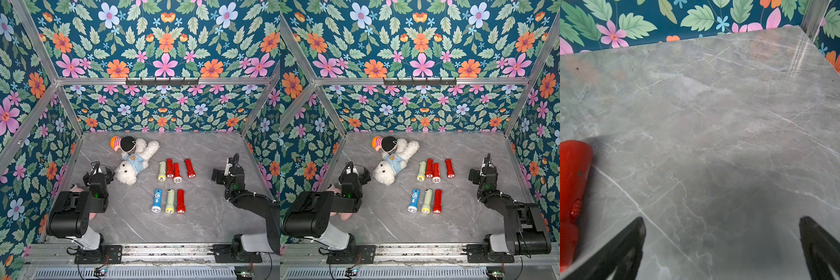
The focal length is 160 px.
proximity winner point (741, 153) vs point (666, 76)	Point (741, 153)
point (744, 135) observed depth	212 millimetres
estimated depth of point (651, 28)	366 millimetres
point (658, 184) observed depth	196 millimetres
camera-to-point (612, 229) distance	178 millimetres
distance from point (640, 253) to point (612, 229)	102 millimetres
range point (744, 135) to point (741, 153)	26 millimetres
